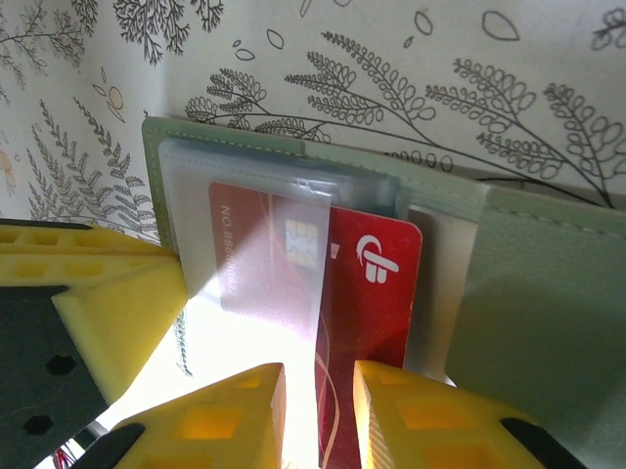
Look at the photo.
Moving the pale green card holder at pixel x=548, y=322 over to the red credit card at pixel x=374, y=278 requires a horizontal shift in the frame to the left.
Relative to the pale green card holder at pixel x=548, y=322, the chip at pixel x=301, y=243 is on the left in the image.
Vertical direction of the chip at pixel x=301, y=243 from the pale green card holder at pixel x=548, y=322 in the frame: up
